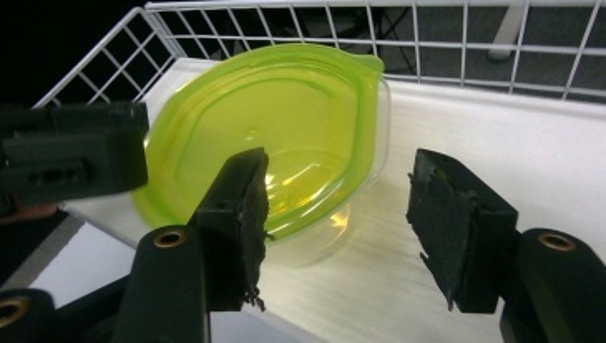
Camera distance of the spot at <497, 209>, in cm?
About 7.2 cm
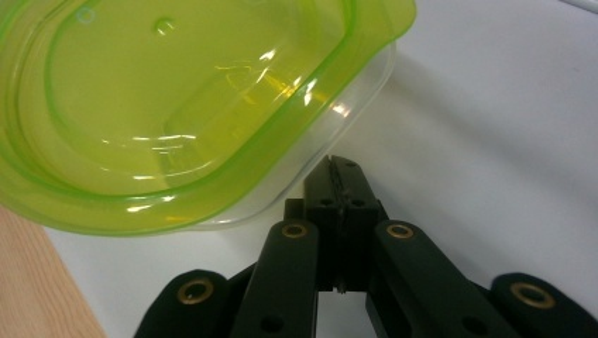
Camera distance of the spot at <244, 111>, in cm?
About 12.2 cm
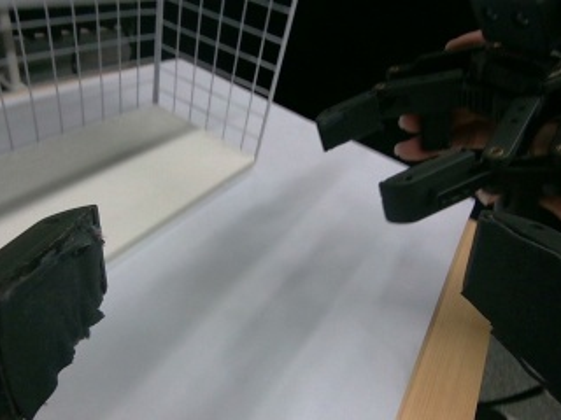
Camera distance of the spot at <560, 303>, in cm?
About 7.1 cm
